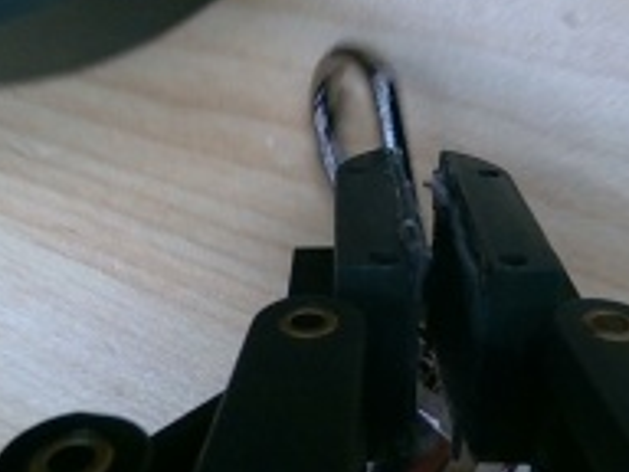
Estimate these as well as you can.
Query: Check if the spot at pixel 339,155 is closer to camera than the spot at pixel 348,181. Yes or no?
Result: No
Query: I need to know: is the spot at pixel 453,129 over 50mm from the camera? Yes or no?
Result: Yes
Query: how far between the spot at pixel 348,181 and the spot at pixel 280,394
Result: 37mm
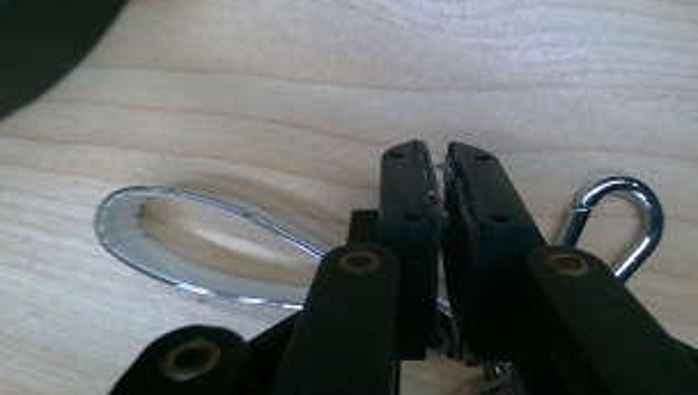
Query: Check if the spot at pixel 689,219 is closer to camera than the spot at pixel 416,210. Yes or no?
Result: No
Query: I need to know: is the spot at pixel 469,322 over 200mm from the camera? Yes or no?
Result: No
Query: how far between the spot at pixel 689,219 and the spot at pixel 416,210
Result: 83mm
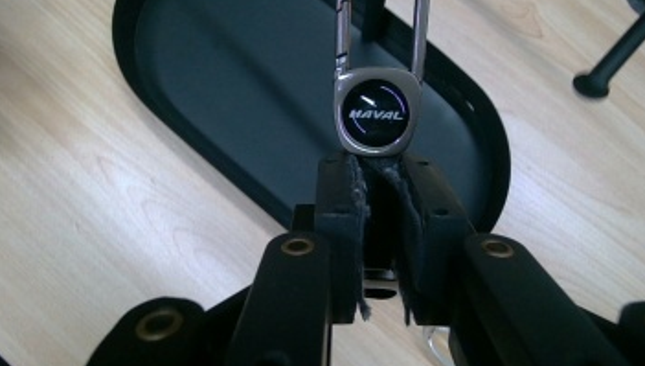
Query: I need to know: is the spot at pixel 162,276 over 700mm from the camera? Yes or no?
Result: No
Query: how far between the spot at pixel 410,289 and the spot at pixel 162,276
Result: 241mm
